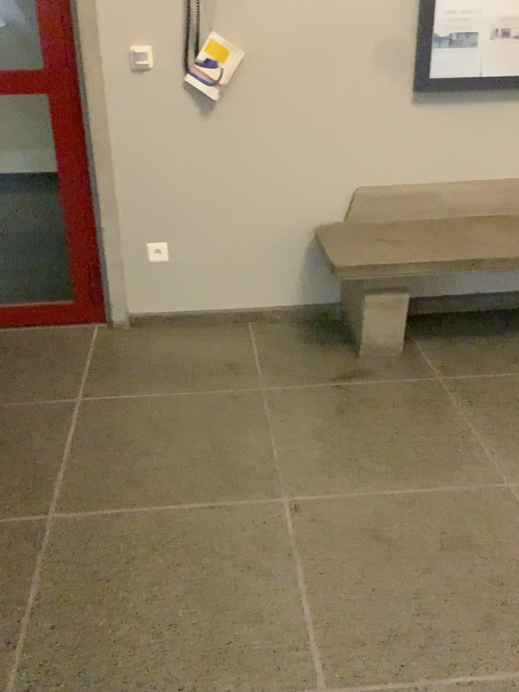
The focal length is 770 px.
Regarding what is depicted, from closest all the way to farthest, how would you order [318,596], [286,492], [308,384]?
1. [318,596]
2. [286,492]
3. [308,384]

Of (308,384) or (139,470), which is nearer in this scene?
(139,470)

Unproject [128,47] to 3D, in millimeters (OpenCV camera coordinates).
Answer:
(-508, -1159, 2933)

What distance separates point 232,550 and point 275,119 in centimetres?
180

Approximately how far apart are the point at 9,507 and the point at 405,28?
7.51 feet

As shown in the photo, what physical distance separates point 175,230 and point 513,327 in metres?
1.54

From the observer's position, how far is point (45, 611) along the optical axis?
1919 mm

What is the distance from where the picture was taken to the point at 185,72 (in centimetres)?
299

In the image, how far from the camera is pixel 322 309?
3512 mm

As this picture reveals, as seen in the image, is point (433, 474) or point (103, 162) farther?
point (103, 162)

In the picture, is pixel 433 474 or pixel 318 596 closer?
pixel 318 596

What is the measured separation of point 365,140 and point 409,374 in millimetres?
997

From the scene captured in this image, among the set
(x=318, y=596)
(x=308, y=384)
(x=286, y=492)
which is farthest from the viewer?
(x=308, y=384)

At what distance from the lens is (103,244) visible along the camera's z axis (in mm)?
3304

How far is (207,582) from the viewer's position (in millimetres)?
2002

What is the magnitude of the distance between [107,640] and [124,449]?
0.81m

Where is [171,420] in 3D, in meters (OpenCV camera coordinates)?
(-0.31, 0.27, 2.73)

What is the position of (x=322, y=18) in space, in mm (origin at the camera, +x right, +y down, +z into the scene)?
(246, -1281, 2953)

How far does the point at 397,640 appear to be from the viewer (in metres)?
1.83

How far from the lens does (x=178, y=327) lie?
342 centimetres

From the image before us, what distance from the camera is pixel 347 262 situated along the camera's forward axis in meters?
2.92

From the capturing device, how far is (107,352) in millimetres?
3222

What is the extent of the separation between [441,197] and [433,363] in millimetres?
733
